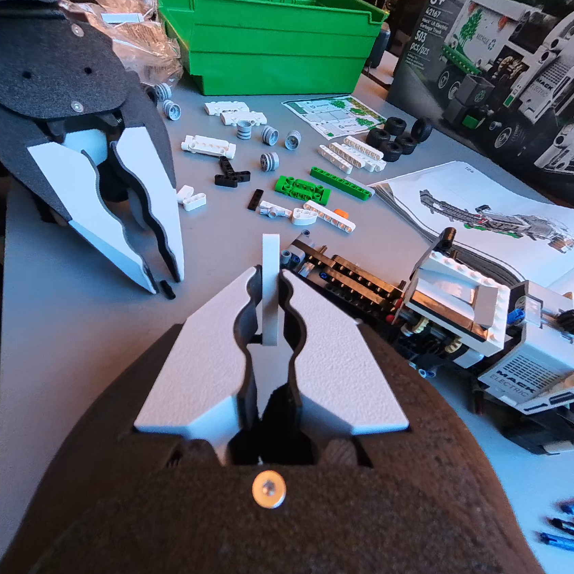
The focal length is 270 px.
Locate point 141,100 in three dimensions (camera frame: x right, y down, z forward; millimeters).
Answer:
(-95, -120, 179)

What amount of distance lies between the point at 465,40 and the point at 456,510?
552mm

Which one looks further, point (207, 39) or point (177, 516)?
point (207, 39)

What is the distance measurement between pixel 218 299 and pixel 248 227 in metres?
0.158

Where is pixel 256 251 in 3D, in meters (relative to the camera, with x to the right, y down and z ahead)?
(-0.028, -0.030, 0.237)

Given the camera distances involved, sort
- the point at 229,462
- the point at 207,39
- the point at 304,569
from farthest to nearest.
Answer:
1. the point at 207,39
2. the point at 229,462
3. the point at 304,569

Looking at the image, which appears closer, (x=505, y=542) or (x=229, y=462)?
(x=505, y=542)

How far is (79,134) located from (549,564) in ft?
1.161

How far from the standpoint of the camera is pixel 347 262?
215mm

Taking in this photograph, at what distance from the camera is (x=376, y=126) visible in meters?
0.438

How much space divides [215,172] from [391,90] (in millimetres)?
387

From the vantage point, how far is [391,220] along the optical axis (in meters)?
0.298

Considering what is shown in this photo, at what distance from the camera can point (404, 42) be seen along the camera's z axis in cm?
149.5

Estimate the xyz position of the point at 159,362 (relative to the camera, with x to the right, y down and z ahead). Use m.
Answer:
(-0.038, 0.022, 0.078)

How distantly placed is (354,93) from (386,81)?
0.121 meters

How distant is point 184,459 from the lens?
55 millimetres

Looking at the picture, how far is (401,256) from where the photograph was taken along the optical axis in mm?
266

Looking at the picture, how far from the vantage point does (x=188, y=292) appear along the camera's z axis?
7.85 inches

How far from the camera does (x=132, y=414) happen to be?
0.208 feet

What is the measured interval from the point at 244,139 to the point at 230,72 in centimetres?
12.5

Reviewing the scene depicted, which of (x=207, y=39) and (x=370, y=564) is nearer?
(x=370, y=564)

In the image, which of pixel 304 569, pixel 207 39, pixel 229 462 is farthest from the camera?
pixel 207 39

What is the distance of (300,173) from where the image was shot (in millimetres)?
323
